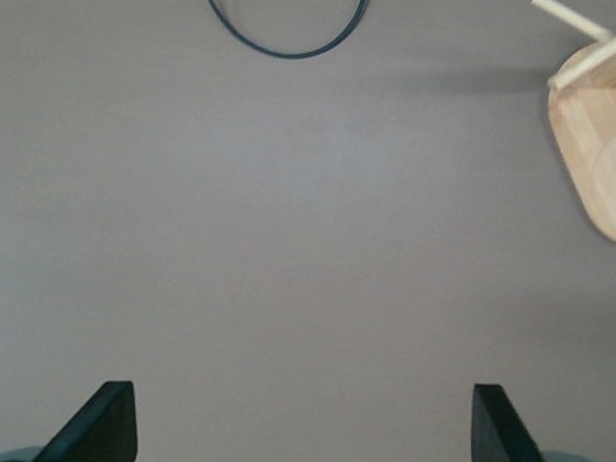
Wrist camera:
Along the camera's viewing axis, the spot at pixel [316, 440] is 0.682 m out.
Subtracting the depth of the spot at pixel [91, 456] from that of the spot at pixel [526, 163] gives 0.457 m.
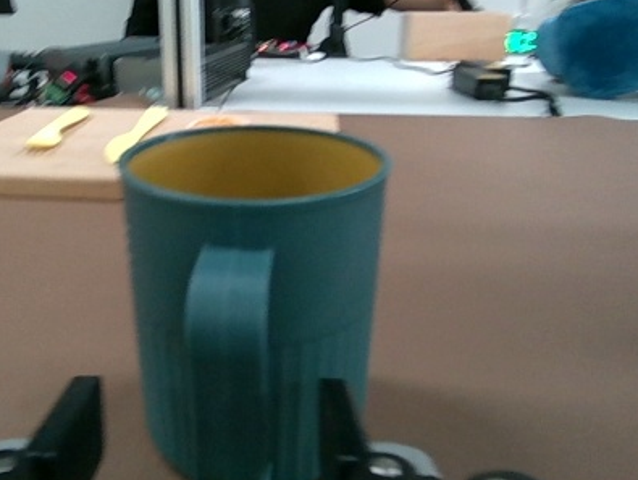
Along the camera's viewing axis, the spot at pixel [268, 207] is 0.154 m out.
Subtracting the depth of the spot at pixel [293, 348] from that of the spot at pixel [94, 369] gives 0.075 m.
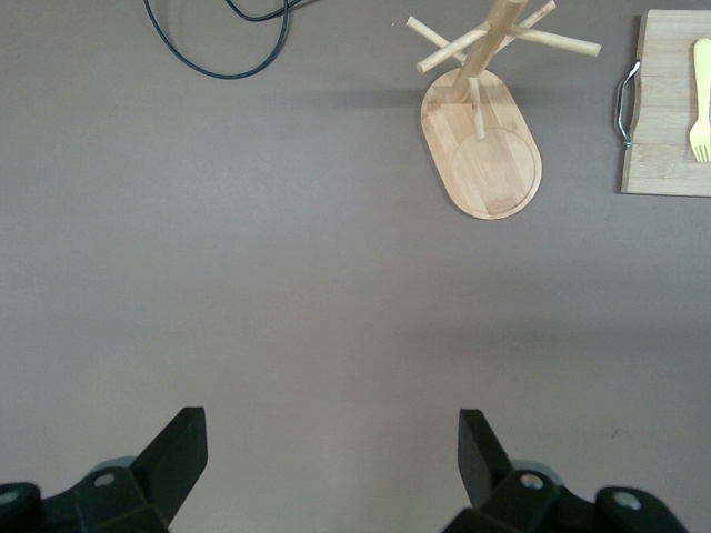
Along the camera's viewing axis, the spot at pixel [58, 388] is 0.699 m out.
